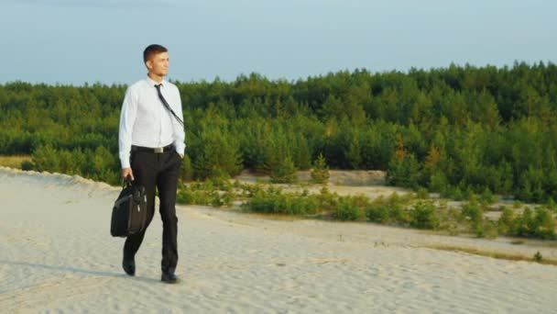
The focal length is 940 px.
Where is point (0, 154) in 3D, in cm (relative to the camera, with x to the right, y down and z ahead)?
(-1059, -9, 3591)

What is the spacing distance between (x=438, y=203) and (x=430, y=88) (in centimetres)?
1850

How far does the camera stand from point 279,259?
470 inches

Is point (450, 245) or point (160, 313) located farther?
point (450, 245)

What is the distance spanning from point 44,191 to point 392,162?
8.75 meters

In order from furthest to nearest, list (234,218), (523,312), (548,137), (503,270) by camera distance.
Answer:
(548,137) → (234,218) → (503,270) → (523,312)

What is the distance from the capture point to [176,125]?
357 inches

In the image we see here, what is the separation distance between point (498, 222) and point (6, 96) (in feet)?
129

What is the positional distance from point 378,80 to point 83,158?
53.0ft

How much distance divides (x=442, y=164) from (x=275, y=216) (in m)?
5.85

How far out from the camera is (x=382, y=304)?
28.9ft

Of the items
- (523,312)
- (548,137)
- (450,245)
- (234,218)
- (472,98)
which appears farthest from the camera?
(472,98)

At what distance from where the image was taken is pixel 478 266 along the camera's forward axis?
11.4m

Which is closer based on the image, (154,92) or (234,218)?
(154,92)

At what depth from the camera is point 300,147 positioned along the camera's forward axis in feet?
86.0

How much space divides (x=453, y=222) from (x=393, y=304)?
33.9 feet

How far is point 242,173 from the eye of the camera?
87.8 feet

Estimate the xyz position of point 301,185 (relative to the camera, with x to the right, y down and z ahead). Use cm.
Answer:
(59, 71, 2391)

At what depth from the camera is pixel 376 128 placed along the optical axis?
30.0 meters

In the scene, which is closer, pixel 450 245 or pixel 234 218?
pixel 450 245

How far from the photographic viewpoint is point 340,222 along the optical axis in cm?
1934

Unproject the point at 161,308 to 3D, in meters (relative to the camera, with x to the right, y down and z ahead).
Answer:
(-1.08, 1.40, 8.71)

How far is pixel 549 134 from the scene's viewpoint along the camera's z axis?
26.0 m
